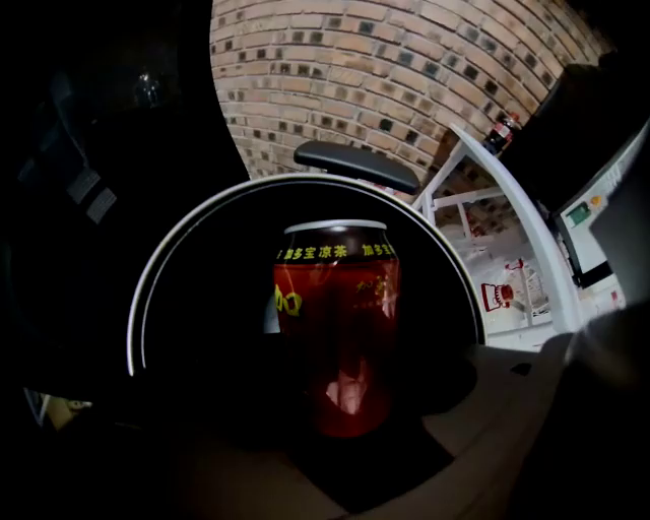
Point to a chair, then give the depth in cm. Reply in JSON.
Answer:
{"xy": [354, 163], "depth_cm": 24.1}

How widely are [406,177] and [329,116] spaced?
43.9cm

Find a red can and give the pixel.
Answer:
[339, 326]

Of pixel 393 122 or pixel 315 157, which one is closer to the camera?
pixel 315 157

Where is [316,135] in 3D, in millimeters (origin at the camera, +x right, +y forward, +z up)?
(-77, 520, 481)

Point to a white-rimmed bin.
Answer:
[153,295]

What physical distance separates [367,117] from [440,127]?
25.1cm

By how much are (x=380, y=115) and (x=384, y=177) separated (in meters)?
0.372

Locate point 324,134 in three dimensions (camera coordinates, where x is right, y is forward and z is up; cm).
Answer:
(-4.4, 51.0, 47.5)

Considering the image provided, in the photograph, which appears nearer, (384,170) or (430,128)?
(384,170)

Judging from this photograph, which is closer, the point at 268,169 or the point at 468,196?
the point at 468,196

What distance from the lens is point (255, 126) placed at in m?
0.523

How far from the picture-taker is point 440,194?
57.0cm

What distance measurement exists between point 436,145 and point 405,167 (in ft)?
1.084

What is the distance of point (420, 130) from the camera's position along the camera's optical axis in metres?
0.392

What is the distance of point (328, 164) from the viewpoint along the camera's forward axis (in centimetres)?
24.4

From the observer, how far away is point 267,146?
23.81 inches

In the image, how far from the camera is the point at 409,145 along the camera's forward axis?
45.1 cm

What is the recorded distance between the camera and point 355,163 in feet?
0.792

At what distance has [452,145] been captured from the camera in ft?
1.271
